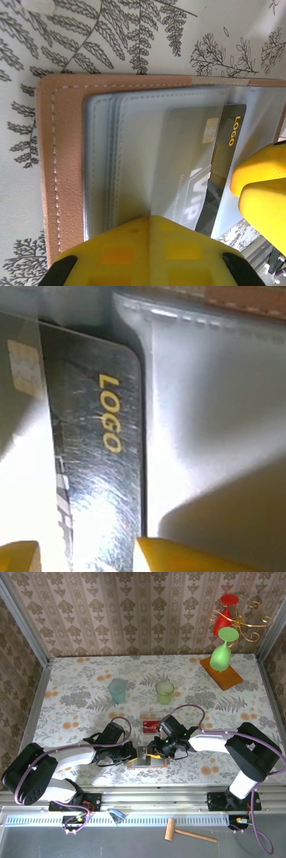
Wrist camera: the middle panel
What is the direct line distance between the dark credit card seen at (x=103, y=450) and the spot at pixel (x=279, y=548) in mm? Return JSON.
Answer: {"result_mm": 33}
What distance separates the spot at pixel (x=217, y=337) from the camera in mm? Return JSON.
Answer: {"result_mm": 72}
What's the camera's distance to the dark credit card seen at (x=103, y=450) in mm? Return JSON.
Answer: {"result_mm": 95}
From where this photo was taken, how far away is the spot at pixel (x=0, y=465) in mm? Return JSON.
Answer: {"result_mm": 121}
Looking at this photo, what's the depth of the spot at pixel (x=73, y=371) in mm? Return JSON.
Answer: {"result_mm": 90}
